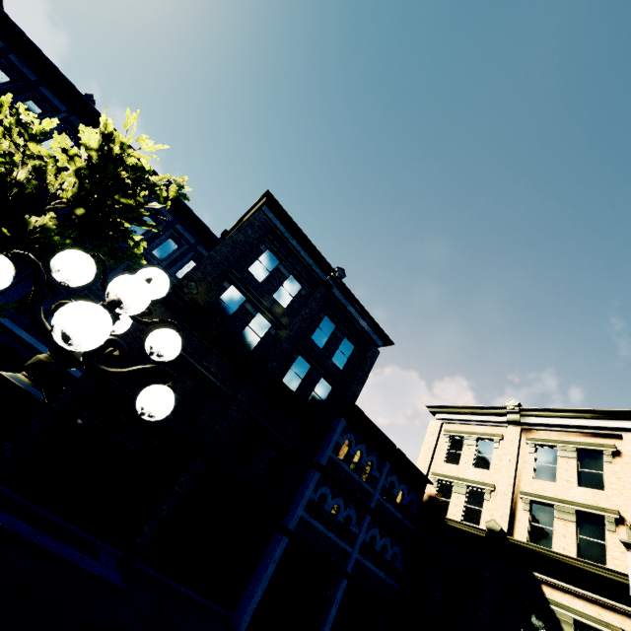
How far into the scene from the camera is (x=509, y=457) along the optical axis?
17.4m

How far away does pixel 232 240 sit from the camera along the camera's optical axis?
14.9 meters

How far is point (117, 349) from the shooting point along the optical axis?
218 cm

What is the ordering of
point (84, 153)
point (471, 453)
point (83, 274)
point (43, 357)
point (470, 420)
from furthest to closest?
1. point (470, 420)
2. point (471, 453)
3. point (84, 153)
4. point (83, 274)
5. point (43, 357)

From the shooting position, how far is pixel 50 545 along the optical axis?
7816mm

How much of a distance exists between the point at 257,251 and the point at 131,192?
678 centimetres

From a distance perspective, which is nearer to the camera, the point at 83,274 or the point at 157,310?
the point at 83,274

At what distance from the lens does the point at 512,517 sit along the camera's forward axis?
51.0ft

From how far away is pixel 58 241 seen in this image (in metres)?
8.53

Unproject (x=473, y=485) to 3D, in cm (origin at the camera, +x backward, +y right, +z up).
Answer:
(-1752, 879, -944)

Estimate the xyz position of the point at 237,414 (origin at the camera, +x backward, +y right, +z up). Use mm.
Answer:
(-13477, -3348, -4232)

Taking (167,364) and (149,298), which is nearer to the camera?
(149,298)

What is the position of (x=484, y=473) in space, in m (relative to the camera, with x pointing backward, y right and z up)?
(-17.78, 9.53, -8.92)

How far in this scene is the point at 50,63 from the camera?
1509cm

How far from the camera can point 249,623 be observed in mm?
11727

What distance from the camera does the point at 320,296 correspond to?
17750 millimetres

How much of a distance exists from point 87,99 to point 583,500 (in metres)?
30.3

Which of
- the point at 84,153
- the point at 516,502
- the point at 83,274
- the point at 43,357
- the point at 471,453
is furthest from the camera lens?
the point at 471,453

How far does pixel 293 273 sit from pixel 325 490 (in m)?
10.9

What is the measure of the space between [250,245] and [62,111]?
37.0ft

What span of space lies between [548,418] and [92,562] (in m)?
20.9

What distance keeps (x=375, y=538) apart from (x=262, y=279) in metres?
14.4

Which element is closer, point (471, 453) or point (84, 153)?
point (84, 153)
